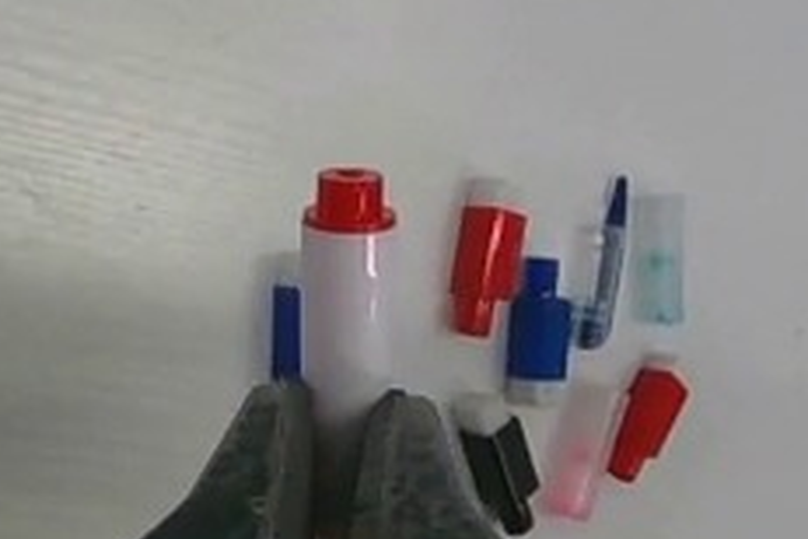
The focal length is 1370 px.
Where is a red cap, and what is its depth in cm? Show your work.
Pixel: (659, 397)
Opposite edges: (616, 477), (674, 361)
Apparent span = √((674 - 616)² + (477 - 361)²) = 130 px
True span ≈ 3.9 cm
Depth = focal length × true span / apparent span = 1370 × 3.9 / 130 = 41.1 cm
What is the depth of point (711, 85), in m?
0.420
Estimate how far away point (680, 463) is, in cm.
42.4
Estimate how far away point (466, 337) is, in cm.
35.9
